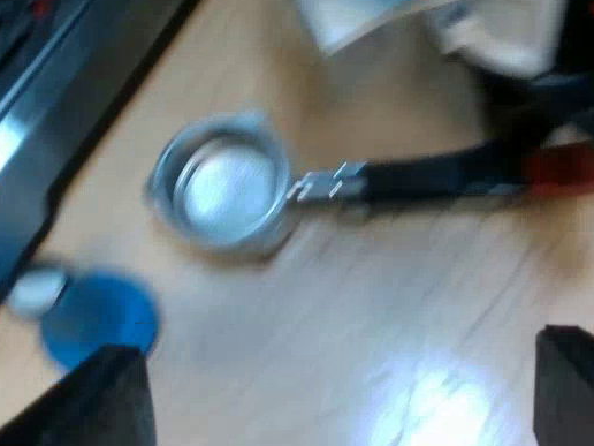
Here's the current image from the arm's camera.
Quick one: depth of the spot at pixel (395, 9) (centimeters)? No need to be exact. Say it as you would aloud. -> twenty-two centimetres
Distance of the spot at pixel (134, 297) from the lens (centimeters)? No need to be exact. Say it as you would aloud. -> thirty-one centimetres
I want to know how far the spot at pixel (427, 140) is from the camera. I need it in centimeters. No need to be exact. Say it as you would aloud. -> thirty-four centimetres
